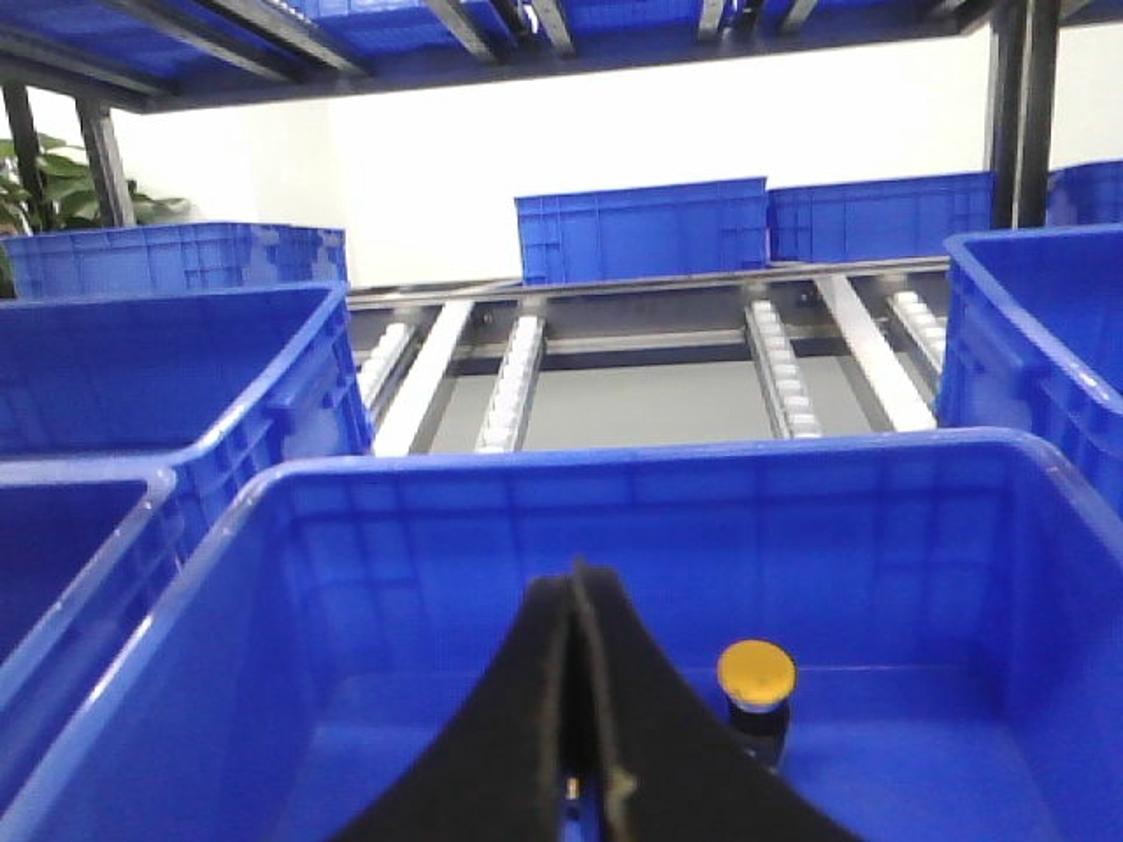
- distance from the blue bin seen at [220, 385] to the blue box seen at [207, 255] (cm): 78.8
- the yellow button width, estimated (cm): 3.7
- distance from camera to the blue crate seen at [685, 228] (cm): 139.9
